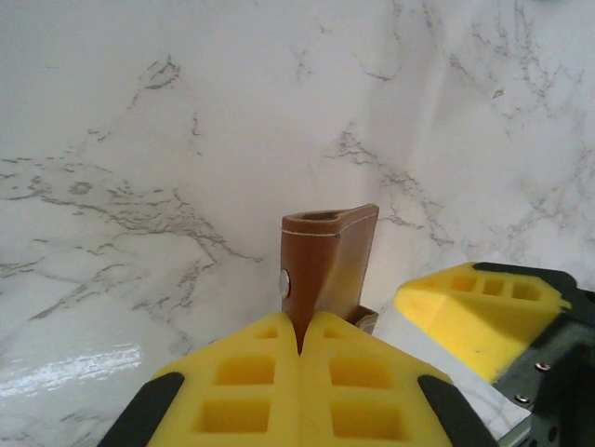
Operator: Report the point-to-point distance between point (538, 418) and point (150, 217).
A. 18.4 cm B. 9.6 cm C. 35.4 cm
Robot: A
Operator: Distance of point (436, 48) from camera < 30 cm?
A. No B. Yes
Robot: B
Operator: point (538, 418) or point (51, 211) nearer to camera
A. point (51, 211) B. point (538, 418)
Robot: A
Operator: Which one is more in the foreground, point (135, 282) or point (389, 15)?
A. point (135, 282) B. point (389, 15)
Robot: A
